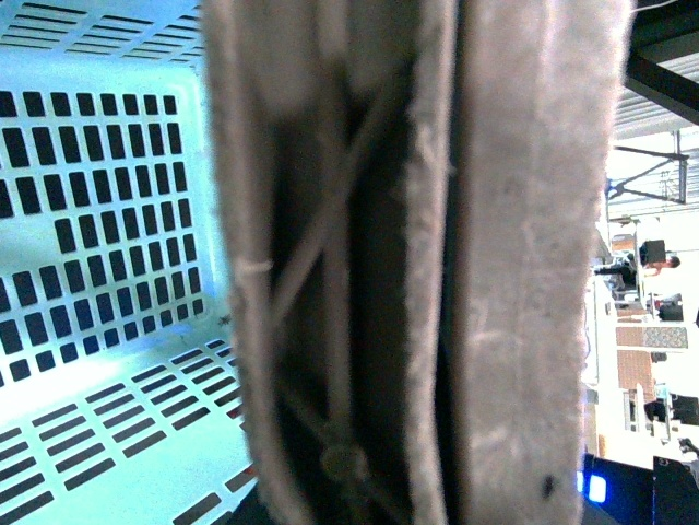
estimated depth of the spot at pixel (213, 340): 34.0 cm
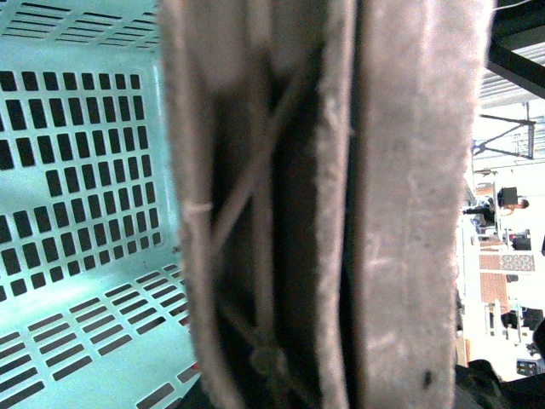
estimated depth of the spot at pixel (116, 196): 30.0 cm
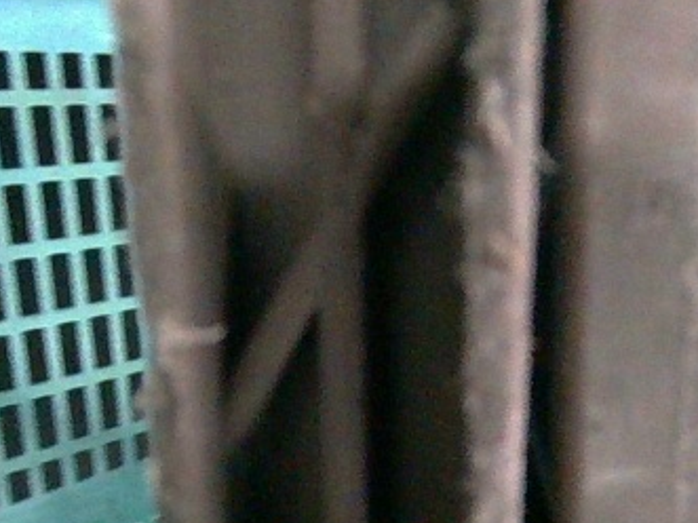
estimated depth of the spot at pixel (17, 467): 31.8 cm
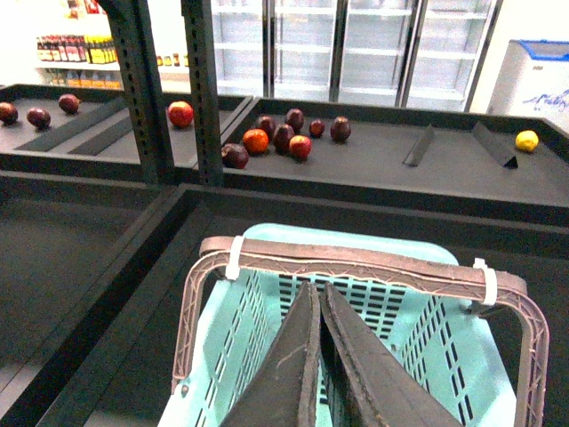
estimated depth of the spot at pixel (210, 332): 35.1 cm
